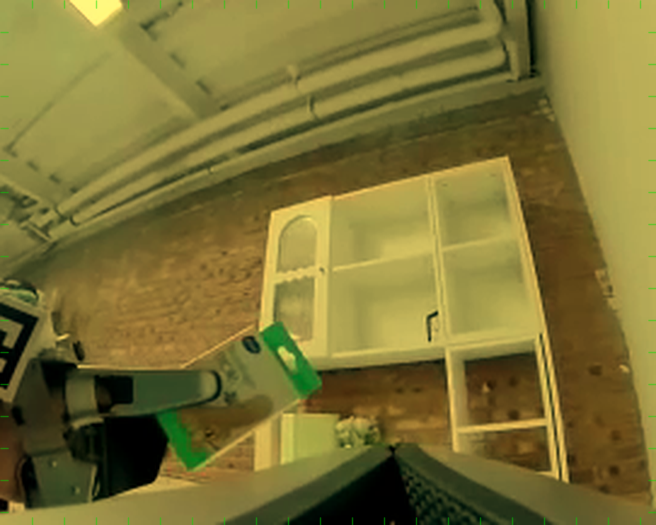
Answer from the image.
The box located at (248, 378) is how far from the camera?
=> 1.0 ft.
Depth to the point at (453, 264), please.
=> 4.0 ft.
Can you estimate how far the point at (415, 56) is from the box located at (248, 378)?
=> 5.2 ft.
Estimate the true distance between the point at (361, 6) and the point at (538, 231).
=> 4.5 ft.
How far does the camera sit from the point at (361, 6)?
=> 5.3 ft.
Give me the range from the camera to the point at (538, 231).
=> 4.3 ft.
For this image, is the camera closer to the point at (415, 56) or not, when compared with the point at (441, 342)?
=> No.
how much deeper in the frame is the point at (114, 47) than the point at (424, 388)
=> 1.3 ft.
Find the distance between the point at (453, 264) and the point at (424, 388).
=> 1.6 ft.
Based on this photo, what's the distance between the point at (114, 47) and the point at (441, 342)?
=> 6.8 ft.
